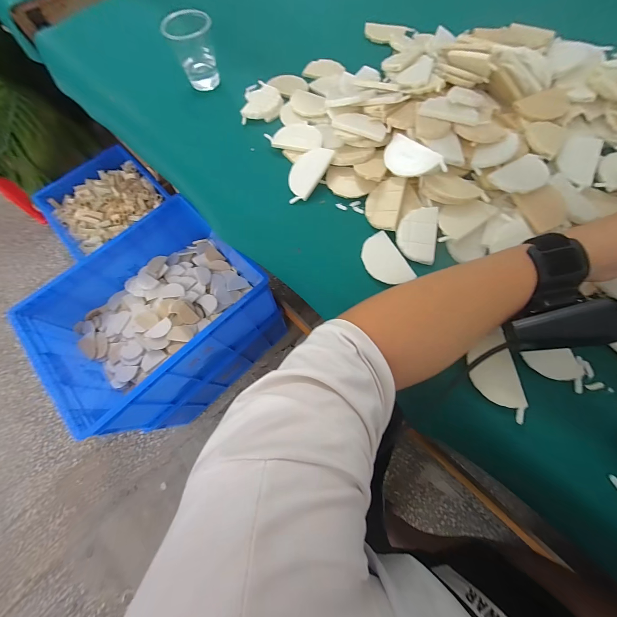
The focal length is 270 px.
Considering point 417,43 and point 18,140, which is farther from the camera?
point 18,140

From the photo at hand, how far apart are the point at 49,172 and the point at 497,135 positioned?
158.3cm

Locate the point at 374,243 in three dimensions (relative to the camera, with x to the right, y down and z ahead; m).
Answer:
(0.077, -0.075, 0.314)

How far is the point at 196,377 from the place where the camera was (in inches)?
30.83

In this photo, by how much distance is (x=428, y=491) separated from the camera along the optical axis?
2.791 feet

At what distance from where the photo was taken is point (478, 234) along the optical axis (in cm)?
31.0

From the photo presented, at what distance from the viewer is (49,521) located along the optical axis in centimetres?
88.6

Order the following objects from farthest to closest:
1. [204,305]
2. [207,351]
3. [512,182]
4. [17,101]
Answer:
[17,101] → [204,305] → [207,351] → [512,182]

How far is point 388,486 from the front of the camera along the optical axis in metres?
0.860

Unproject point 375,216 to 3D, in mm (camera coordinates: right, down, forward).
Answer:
(81, -111, 327)

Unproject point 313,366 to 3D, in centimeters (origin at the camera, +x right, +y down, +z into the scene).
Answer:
(0.3, 4.3, 20.0)

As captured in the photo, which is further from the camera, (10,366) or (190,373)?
(10,366)

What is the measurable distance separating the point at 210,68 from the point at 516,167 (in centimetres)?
47.4

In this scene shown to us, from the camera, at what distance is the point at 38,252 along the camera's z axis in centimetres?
128.2

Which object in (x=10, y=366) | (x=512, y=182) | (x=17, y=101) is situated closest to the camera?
(x=512, y=182)

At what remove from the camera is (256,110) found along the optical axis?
1.317ft

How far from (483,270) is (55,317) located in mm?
944

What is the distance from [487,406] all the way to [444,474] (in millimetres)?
794

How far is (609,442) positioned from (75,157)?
1721mm

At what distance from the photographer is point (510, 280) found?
0.221 metres

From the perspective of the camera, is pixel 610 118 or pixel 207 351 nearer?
pixel 610 118

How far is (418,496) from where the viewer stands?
84.9 centimetres
